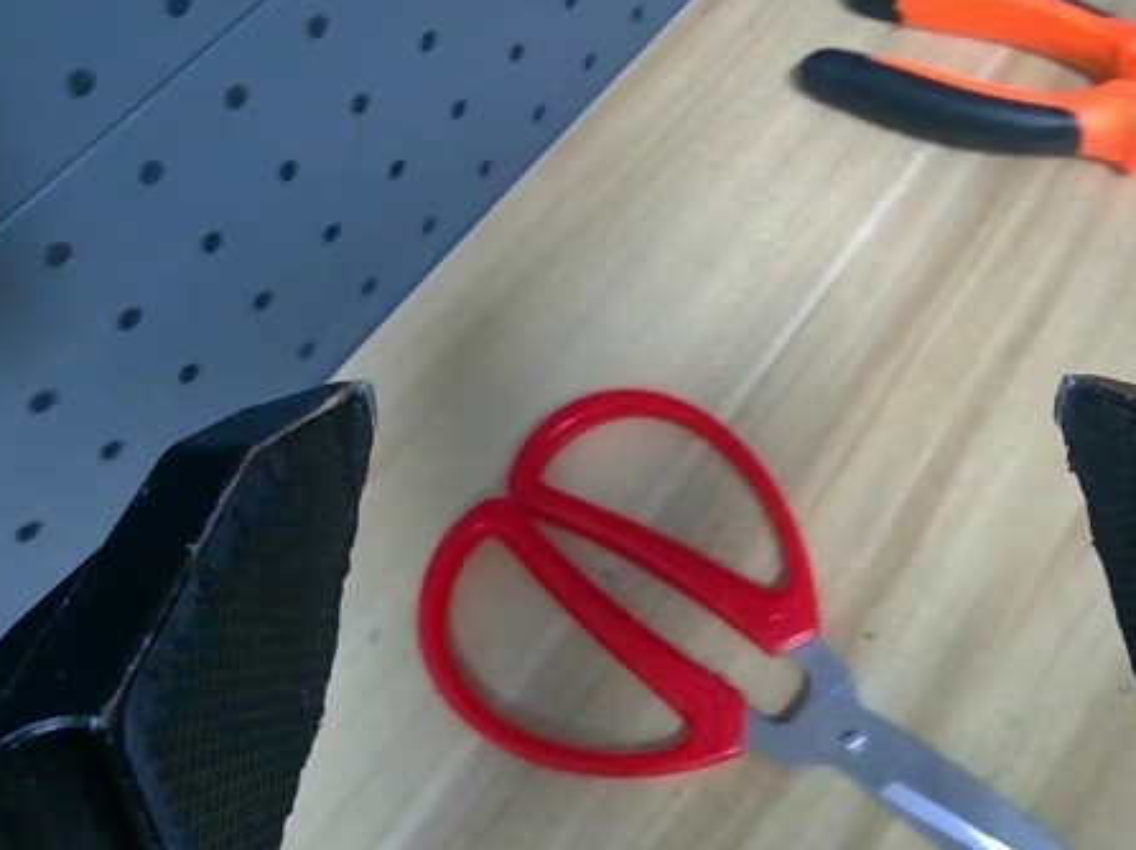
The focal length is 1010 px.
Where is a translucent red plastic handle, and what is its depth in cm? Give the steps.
Position in the image: (775, 617)
Edges: (504, 746), (752, 456)
Span in pixels = √((752 - 504)² + (746 - 456)²) = 382 px
Real span ≈ 8.7 cm
Distance = focal length × real span / span in pixels = 1010 × 8.7 / 382 = 23.0 cm
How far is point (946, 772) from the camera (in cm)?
20.5
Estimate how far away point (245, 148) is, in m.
0.225
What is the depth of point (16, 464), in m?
0.220
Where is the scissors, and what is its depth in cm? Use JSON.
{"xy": [826, 729], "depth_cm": 21.4}
